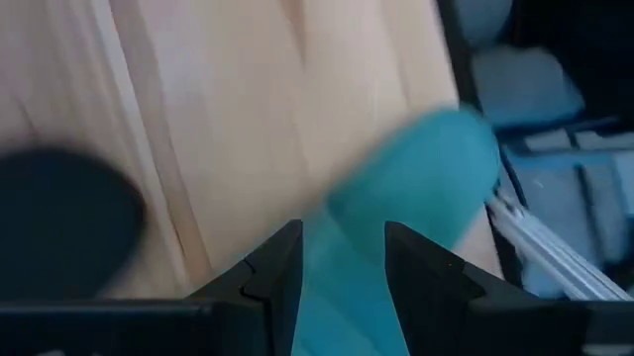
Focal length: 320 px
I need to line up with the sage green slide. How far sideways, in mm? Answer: Right 55mm.
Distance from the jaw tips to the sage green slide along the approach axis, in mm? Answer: 97mm.
